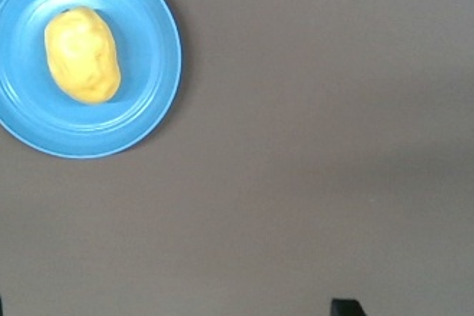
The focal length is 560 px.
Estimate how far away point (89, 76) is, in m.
0.505
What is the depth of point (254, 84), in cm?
55.4
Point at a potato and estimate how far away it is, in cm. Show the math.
Position in the image: (82, 59)
Opposite edges: (74, 9), (90, 104)
Size in pixels = √((90 − 74)² + (104 − 9)²) = 96 px
Real size ≈ 8.8 cm
Distance = focal length × real size / size in pixels = 560 × 8.8 / 96 = 51.3 cm
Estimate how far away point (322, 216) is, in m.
0.586
